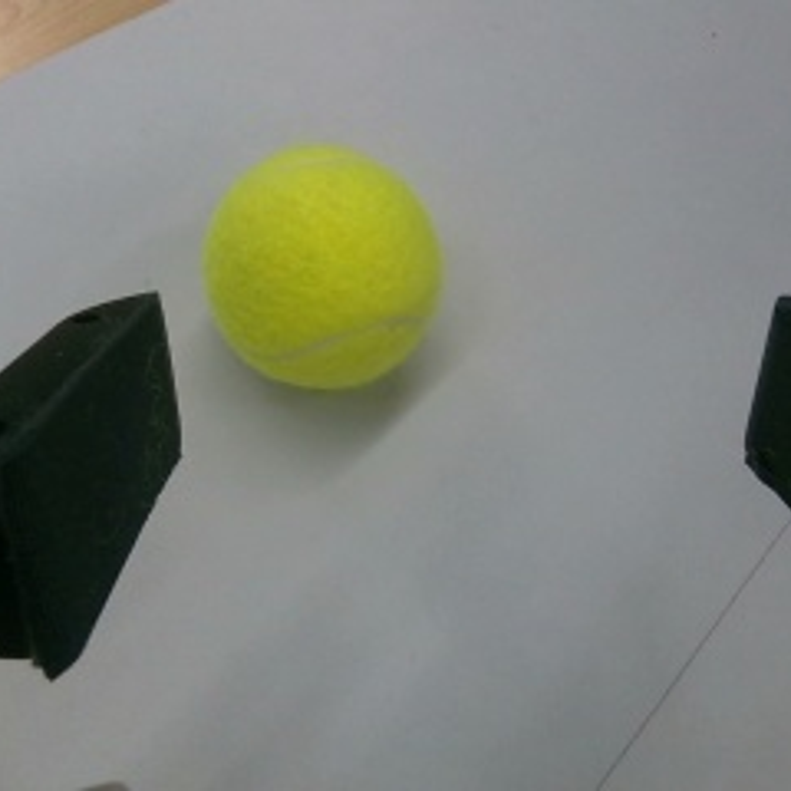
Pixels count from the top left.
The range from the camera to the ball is 17.2 cm.
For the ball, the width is 6.1 cm.
